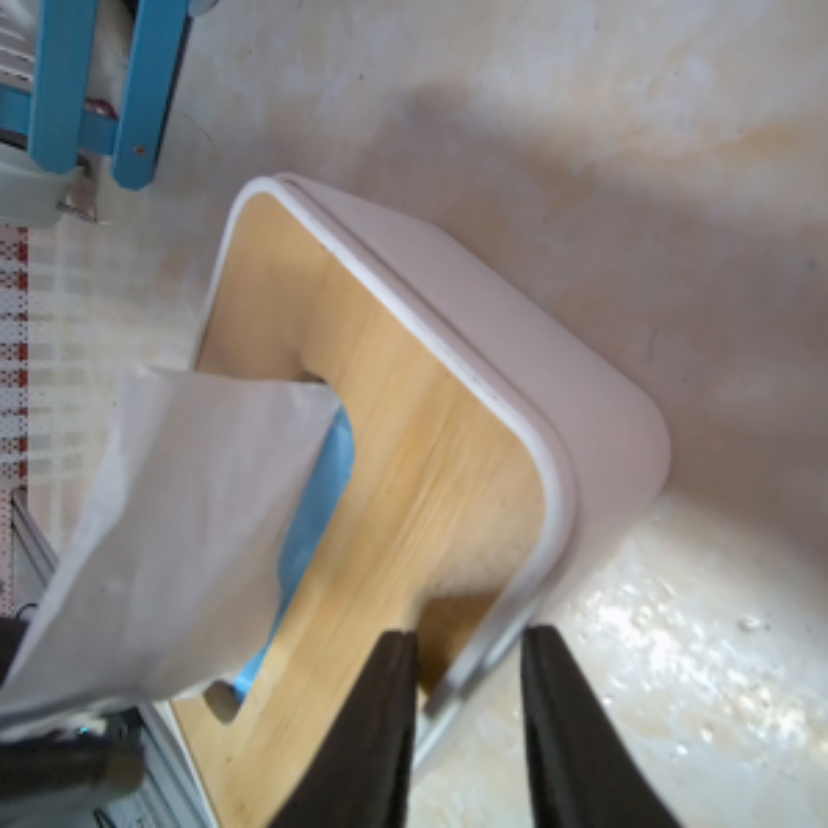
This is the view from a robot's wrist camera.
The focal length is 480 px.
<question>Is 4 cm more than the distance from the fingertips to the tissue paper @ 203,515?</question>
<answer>No</answer>
